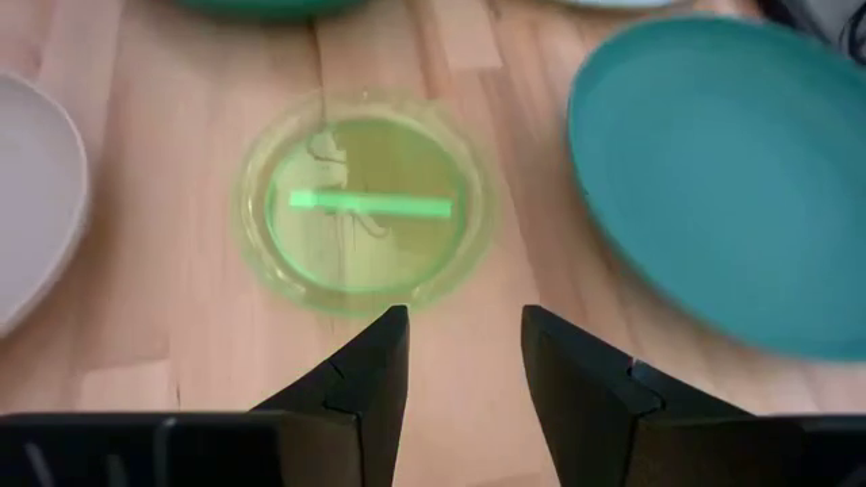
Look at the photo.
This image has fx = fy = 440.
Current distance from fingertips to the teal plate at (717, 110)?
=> 321 millimetres.
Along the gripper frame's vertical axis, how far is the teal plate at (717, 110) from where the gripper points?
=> Up 37 millimetres.
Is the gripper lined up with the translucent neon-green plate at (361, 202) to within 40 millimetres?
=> No.
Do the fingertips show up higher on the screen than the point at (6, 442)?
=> Yes.
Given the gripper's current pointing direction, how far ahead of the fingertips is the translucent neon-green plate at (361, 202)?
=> 165 millimetres.
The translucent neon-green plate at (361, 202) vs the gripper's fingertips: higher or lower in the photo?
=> Higher.
